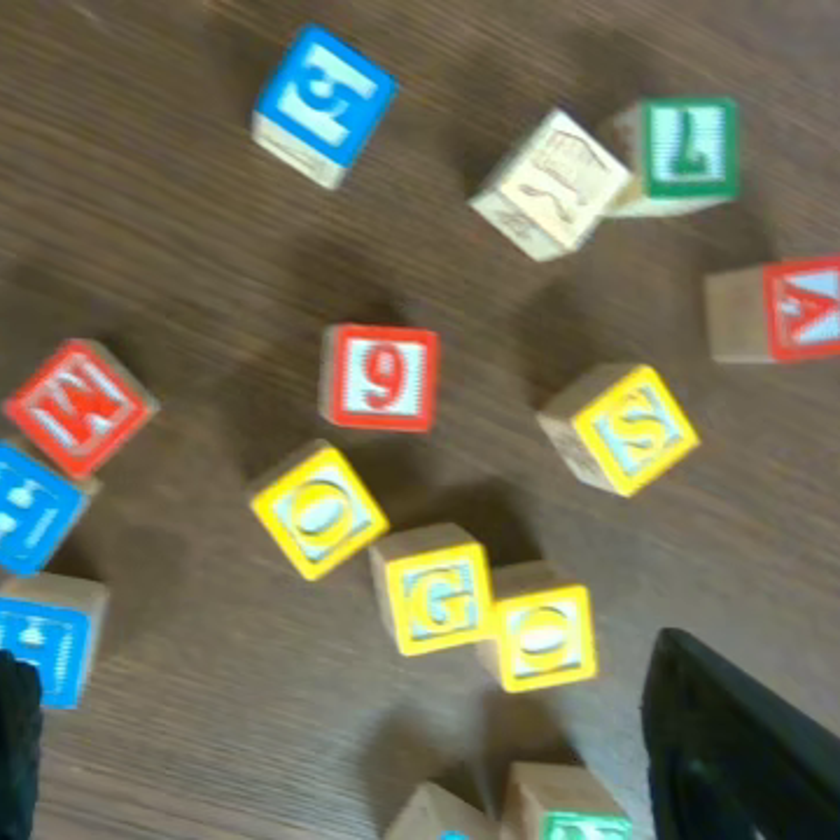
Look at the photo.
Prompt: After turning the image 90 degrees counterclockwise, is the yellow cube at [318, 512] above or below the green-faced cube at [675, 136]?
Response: below

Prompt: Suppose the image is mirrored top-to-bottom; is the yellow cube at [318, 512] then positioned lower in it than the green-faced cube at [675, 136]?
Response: no

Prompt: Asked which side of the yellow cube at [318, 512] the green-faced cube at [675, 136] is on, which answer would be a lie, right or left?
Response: left

